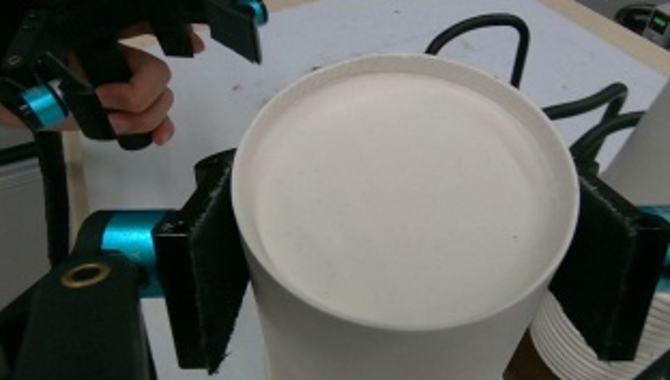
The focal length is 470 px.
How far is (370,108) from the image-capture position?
9.7 cm

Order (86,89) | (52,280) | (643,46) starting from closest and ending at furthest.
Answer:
(52,280), (86,89), (643,46)

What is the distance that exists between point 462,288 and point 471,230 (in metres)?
0.011

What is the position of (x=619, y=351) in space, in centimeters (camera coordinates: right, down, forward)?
(5.2, 2.9, 8.1)

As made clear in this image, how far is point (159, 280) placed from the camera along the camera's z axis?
7.8 centimetres

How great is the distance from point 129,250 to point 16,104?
0.148 metres

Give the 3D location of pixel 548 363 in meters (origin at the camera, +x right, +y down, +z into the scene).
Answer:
(0.111, 0.090, 0.234)

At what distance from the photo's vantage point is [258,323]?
278 mm

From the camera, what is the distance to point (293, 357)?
8.9cm

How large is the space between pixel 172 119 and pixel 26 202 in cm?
104.6

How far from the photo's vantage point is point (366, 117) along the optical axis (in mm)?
96

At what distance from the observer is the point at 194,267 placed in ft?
0.252

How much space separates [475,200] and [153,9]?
217 millimetres

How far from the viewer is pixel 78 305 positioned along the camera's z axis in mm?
62

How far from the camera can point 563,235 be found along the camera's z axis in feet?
0.248

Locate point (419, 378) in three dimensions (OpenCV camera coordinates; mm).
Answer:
(15, 33, 79)

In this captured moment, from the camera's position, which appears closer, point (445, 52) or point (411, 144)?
point (411, 144)

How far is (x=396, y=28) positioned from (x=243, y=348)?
0.381m

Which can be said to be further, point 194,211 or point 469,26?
point 469,26

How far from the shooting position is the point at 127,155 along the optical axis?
0.396 meters

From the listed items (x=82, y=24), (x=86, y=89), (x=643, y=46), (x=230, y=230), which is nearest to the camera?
(x=230, y=230)

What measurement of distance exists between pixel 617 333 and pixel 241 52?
203 mm

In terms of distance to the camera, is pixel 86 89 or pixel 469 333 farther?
pixel 86 89
